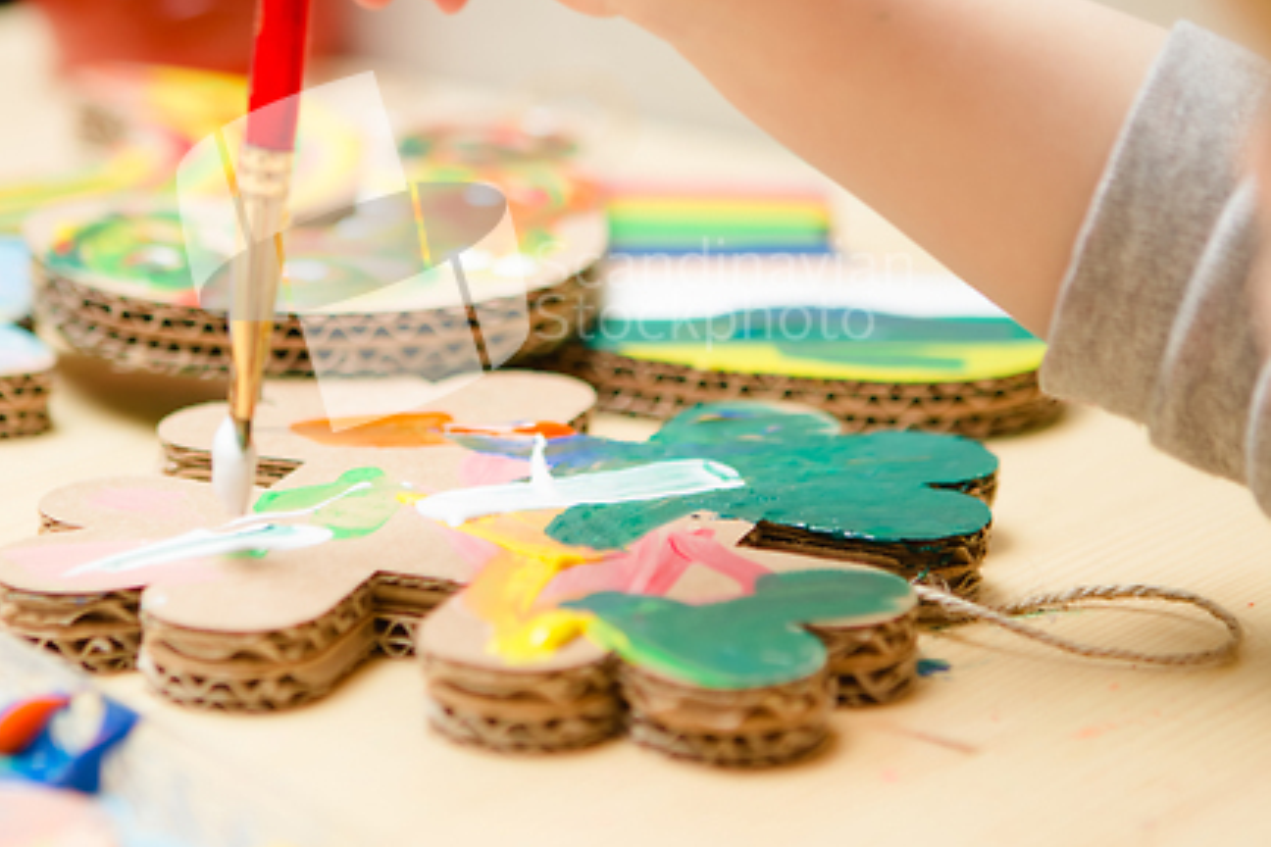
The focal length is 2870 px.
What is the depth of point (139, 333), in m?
0.563
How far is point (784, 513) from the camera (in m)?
0.487
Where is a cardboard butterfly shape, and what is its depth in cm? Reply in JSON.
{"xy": [519, 577], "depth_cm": 46.0}
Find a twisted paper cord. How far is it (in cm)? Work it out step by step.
Position in the image: (1087, 598)
Edge pixels: (916, 592), (1243, 639)
Size in the image = √((1243 − 916)² + (639 − 592)²) = 330 px
Actual size ≈ 5.5 cm
Distance = focal length × actual size ÷ size in the image = 2870 × 5.5 ÷ 330 = 47.8 cm
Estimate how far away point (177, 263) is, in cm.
58.3
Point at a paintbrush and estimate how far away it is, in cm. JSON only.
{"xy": [275, 54], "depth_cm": 48.7}
